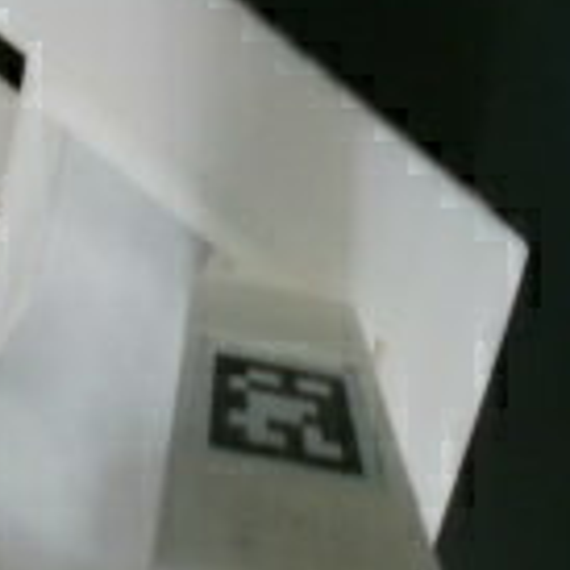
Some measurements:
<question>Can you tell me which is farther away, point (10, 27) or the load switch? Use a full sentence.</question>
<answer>I can't spot any load switch.</answer>
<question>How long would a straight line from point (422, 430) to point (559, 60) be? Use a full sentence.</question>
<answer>Between point (422, 430) and point (559, 60), the distance is 6.0 centimetres.</answer>
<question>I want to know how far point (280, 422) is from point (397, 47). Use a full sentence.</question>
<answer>The distance separating point (280, 422) and point (397, 47) is roughly 7.7 centimetres.</answer>
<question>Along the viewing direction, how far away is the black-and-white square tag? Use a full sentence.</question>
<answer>The distance between the lens and the black-and-white square tag is 9.2 centimetres.</answer>
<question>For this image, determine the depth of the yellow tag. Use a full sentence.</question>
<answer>I don't see a yellow tag.</answer>
